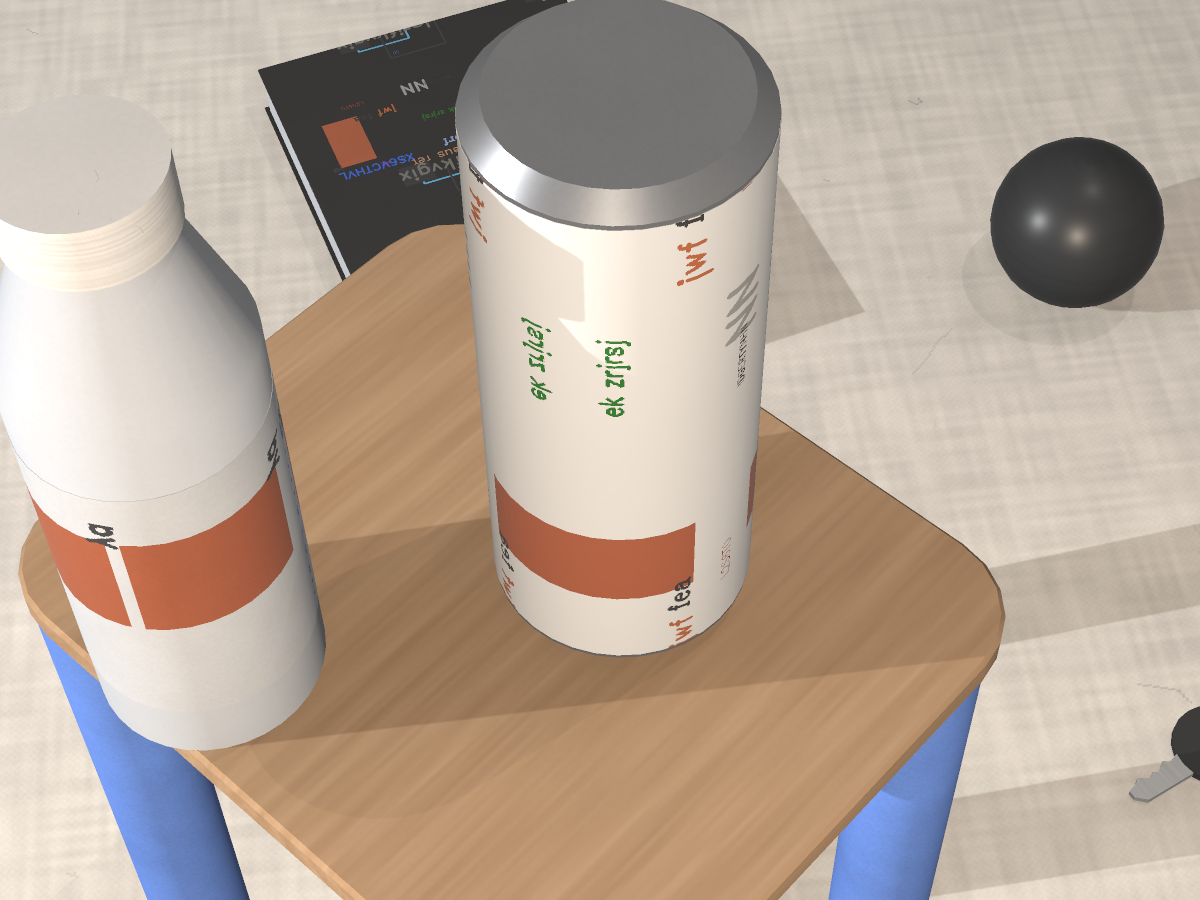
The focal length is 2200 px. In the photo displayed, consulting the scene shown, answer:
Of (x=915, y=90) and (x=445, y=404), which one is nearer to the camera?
(x=445, y=404)

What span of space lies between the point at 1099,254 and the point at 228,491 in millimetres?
424

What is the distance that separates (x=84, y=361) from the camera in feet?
1.142

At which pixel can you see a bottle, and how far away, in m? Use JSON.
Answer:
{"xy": [150, 431], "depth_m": 0.356}

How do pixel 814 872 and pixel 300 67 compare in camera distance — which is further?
pixel 300 67

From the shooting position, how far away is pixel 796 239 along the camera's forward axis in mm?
789

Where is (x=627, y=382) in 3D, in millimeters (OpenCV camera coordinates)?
(5, -11, 372)

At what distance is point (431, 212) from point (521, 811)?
38.1cm

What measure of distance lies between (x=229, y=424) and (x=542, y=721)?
0.105m

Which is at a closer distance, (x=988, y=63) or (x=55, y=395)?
(x=55, y=395)

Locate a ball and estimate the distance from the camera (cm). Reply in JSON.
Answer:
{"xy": [1077, 222], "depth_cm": 72.4}

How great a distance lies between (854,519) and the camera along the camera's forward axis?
0.467 meters

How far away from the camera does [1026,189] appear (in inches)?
28.92

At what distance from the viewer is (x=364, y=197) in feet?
2.547

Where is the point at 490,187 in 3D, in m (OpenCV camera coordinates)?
(-0.017, -0.042, 0.348)

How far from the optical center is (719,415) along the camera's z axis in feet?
1.279

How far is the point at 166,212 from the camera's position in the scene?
1.110 feet

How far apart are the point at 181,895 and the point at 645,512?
0.717 feet

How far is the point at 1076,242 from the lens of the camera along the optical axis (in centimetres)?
72.6
